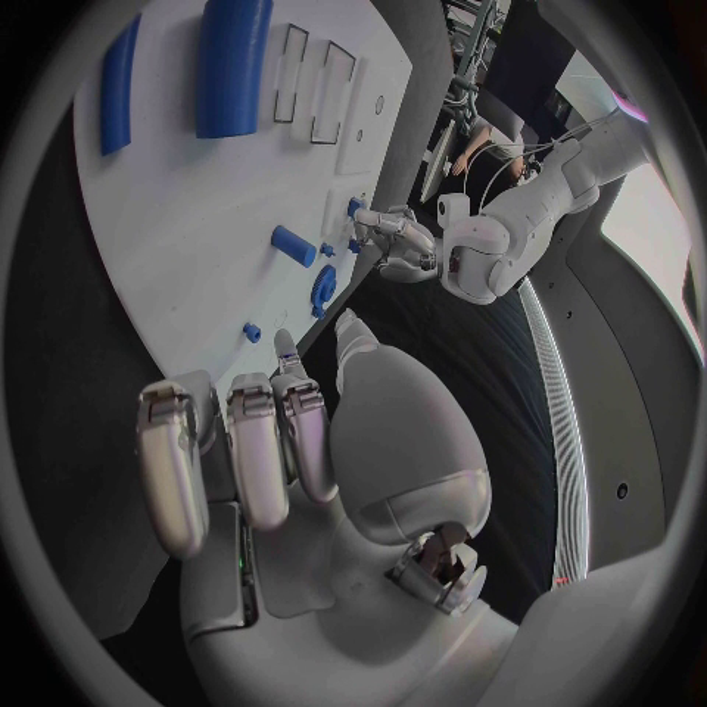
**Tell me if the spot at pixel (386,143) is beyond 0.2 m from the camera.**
Yes

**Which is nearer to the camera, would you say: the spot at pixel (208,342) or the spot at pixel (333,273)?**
spot at pixel (208,342)

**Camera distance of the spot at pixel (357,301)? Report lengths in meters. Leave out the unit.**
1.053

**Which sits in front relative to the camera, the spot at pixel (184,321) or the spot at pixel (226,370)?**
spot at pixel (184,321)

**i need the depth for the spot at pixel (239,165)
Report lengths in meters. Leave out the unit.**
0.093

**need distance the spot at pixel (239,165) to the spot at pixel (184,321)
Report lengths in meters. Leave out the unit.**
0.088

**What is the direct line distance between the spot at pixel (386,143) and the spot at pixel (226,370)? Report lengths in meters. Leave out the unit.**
0.350

